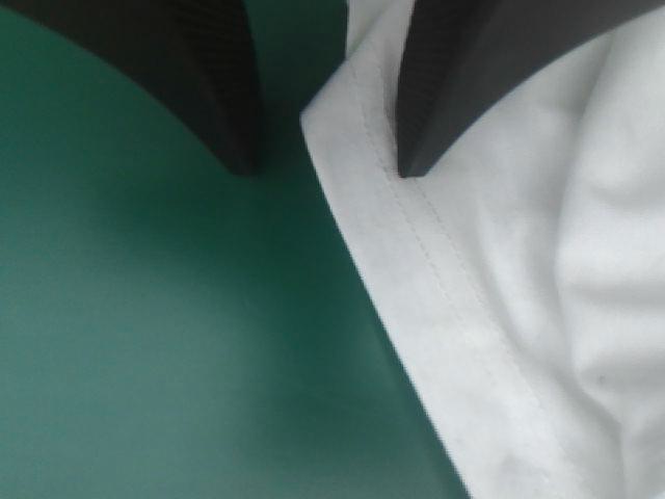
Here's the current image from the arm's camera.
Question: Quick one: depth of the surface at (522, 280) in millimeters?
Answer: 111

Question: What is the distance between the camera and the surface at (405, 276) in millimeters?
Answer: 110

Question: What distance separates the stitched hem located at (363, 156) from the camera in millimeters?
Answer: 117

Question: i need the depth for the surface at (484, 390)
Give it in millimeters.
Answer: 104

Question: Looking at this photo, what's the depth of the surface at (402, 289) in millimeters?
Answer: 110

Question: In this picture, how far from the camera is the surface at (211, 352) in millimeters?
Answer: 106

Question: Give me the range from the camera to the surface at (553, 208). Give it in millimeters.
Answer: 116

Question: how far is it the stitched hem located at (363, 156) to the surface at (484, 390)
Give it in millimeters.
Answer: 57

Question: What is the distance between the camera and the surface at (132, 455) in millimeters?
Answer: 100

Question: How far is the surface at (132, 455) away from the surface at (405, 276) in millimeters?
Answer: 65

